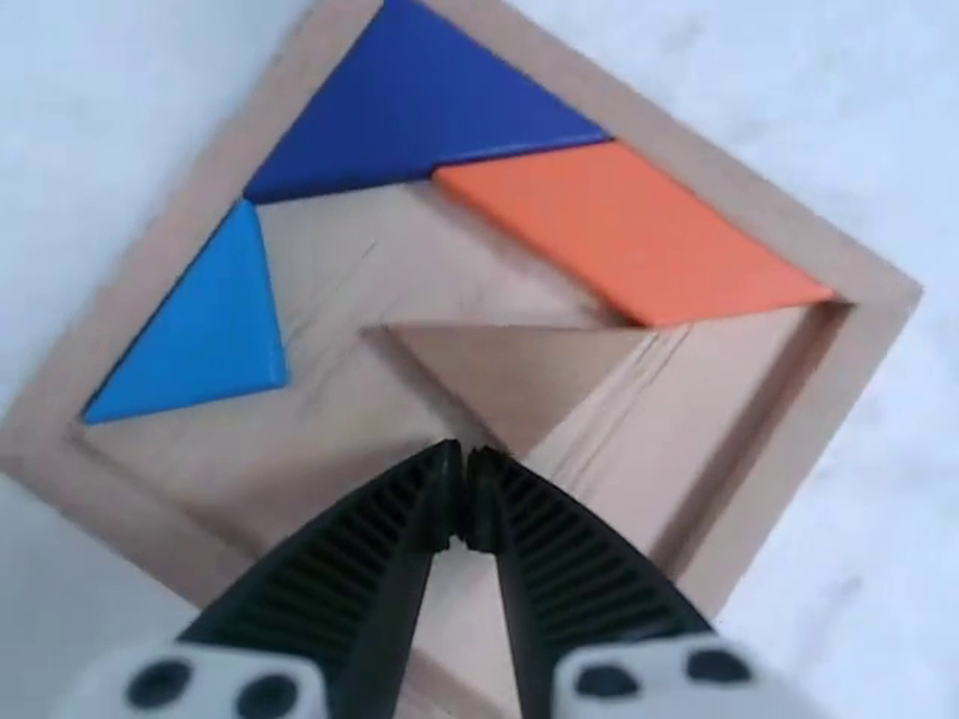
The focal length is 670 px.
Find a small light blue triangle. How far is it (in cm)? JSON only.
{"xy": [212, 331], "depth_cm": 11.5}
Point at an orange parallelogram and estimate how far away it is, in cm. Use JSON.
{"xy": [630, 225], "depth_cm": 11.9}
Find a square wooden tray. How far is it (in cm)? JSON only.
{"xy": [794, 435], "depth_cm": 11.9}
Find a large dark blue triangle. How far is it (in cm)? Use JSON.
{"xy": [412, 113], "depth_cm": 11.9}
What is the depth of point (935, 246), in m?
0.13
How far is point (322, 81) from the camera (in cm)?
11.9
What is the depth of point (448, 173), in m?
0.12
